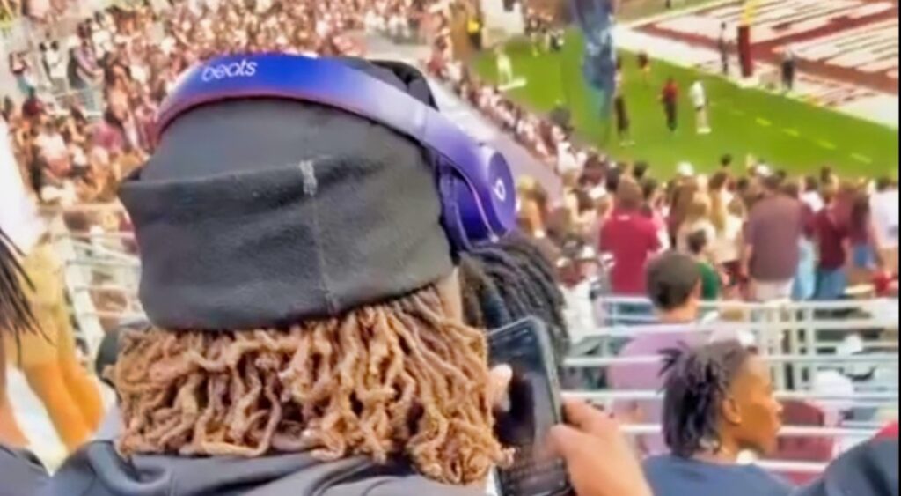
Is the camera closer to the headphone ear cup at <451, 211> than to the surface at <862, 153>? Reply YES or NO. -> YES.
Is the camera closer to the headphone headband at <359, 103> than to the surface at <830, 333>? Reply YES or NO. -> YES.
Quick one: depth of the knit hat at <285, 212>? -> 4.4 feet.
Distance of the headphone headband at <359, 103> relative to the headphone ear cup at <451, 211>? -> 0.3 feet.
